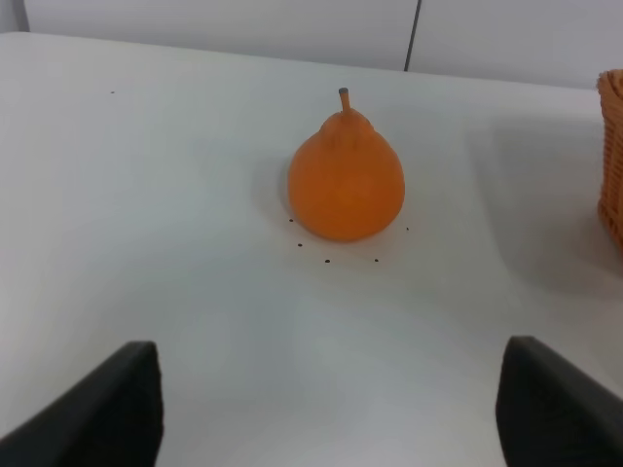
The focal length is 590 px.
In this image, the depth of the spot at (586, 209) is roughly 46.9 cm.
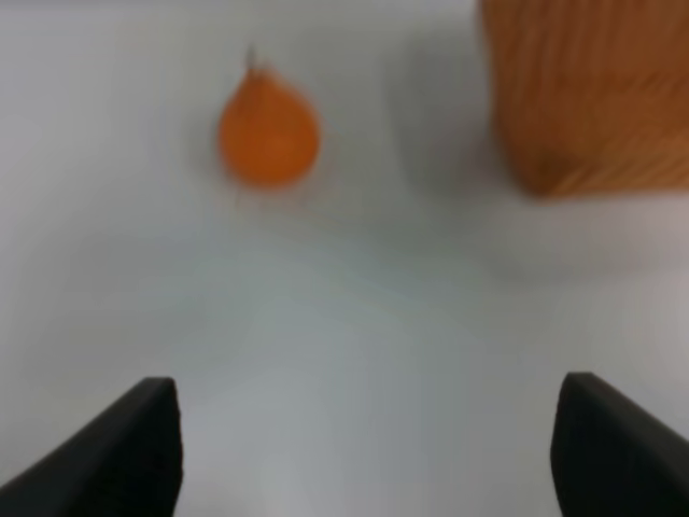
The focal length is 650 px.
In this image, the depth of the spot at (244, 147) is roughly 48.9 cm.
